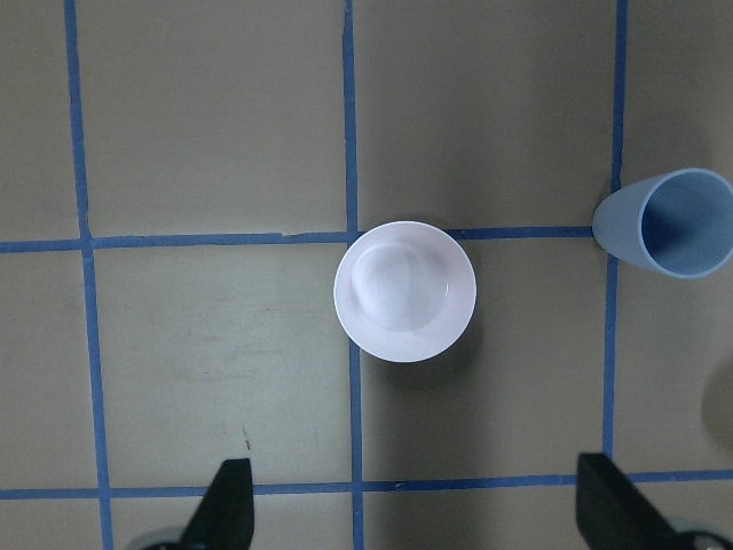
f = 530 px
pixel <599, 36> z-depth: 46.5 cm
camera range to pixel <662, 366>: 49.8 cm
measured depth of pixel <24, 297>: 48.3 cm
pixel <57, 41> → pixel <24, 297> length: 22.9 cm
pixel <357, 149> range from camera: 47.3 cm
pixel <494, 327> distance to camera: 49.2 cm
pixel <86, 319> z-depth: 48.6 cm
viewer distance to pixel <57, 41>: 45.9 cm
